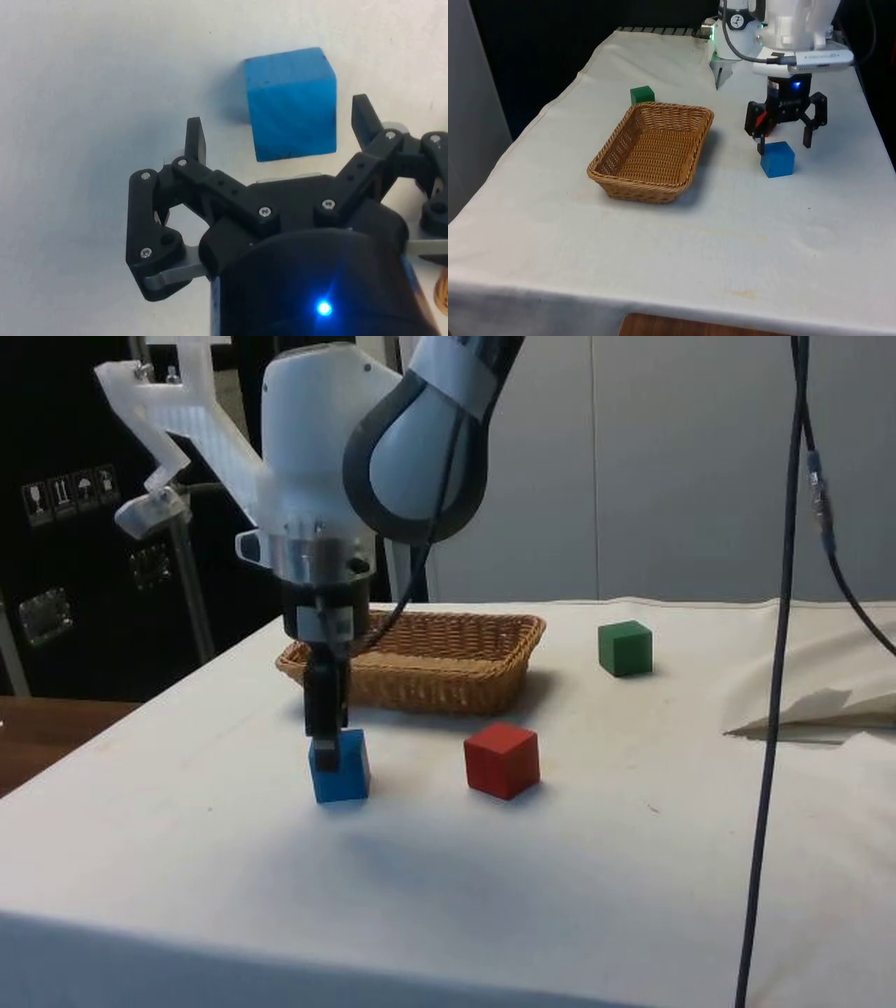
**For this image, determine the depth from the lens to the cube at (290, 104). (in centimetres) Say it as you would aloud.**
twenty-four centimetres

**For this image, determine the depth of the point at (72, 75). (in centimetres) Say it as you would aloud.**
twenty-nine centimetres

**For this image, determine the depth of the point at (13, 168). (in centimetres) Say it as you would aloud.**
thirty-three centimetres

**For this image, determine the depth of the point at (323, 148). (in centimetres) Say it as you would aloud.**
twenty-five centimetres

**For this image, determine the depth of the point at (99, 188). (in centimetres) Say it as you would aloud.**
thirty-four centimetres

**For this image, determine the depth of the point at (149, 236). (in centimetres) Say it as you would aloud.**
fifteen centimetres

